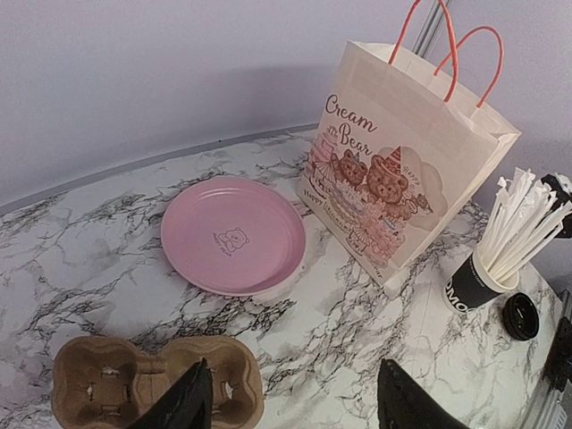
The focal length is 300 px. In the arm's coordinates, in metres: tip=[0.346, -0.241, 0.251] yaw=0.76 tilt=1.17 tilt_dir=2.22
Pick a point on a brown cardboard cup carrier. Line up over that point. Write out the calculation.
Brown cardboard cup carrier: at (108, 383)
Spot straight below the gripper: (239, 416)
Gap right in the picture ≈ -0.143 m
Gap up in the picture ≈ 0.015 m
Picture right, in the arm's axes = (cos(yaw), sin(yaw)) = (cos(0.76), sin(0.76)) = (0.725, 0.689)
Picture up, in the arm's axes = (-sin(yaw), cos(yaw)) = (-0.689, 0.725)
Move = gap right · picture right + gap up · picture up = -0.143 · (0.725, 0.689) + 0.015 · (-0.689, 0.725) = (-0.114, -0.088) m
New position = tip + move = (0.346, -0.241) + (-0.114, -0.088) = (0.232, -0.329) m
Length of the move = √((-0.114)² + (-0.088)²) = 0.144 m
Lined up before the move (within 0.02 m)? 0.144 ≥ 0.02, so no
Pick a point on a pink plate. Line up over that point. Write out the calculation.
Pink plate: at (233, 237)
Spot straight below the gripper: (239, 416)
Gap right in the picture ≈ -0.023 m
Gap up in the picture ≈ 0.237 m
Picture right, in the arm's axes = (cos(yaw), sin(yaw)) = (cos(0.76), sin(0.76)) = (0.725, 0.689)
Picture up, in the arm's axes = (-sin(yaw), cos(yaw)) = (-0.689, 0.725)
Move = gap right · picture right + gap up · picture up = -0.023 · (0.725, 0.689) + 0.237 · (-0.689, 0.725) = (-0.180, 0.156) m
New position = tip + move = (0.346, -0.241) + (-0.180, 0.156) = (0.166, -0.085) m
Length of the move = √((-0.180)² + 0.156²) = 0.238 m
Lined up before the move (within 0.02 m)? 0.238 ≥ 0.02, so no
